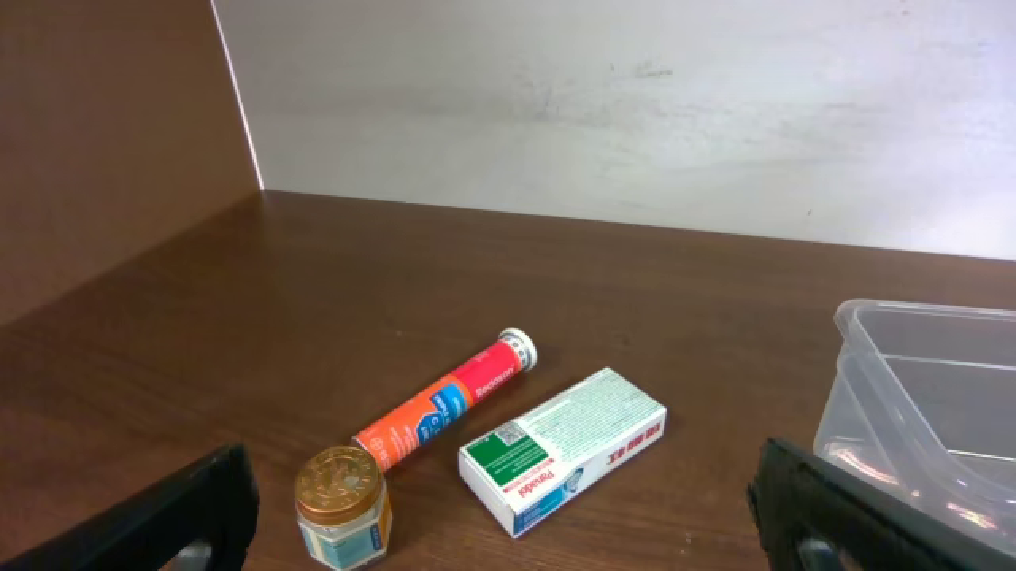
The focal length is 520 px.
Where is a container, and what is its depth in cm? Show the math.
Location: (410, 425)
Edges: (436, 382), (460, 416)
Apparent span = √((460 - 436)² + (416 - 382)²) = 42 px
Real span ≈ 2.6 cm
Depth = focal length × real span / apparent span = 520 × 2.6 / 42 = 32.2 cm
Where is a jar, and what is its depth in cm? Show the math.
Location: (343, 508)
Edges: (297, 518), (388, 497)
Apparent span = √((388 - 297)² + (518 - 497)²) = 93 px
Real span ≈ 4.1 cm
Depth = focal length × real span / apparent span = 520 × 4.1 / 93 = 22.9 cm
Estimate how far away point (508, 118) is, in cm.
60.0
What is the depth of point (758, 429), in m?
0.332
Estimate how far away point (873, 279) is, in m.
0.494
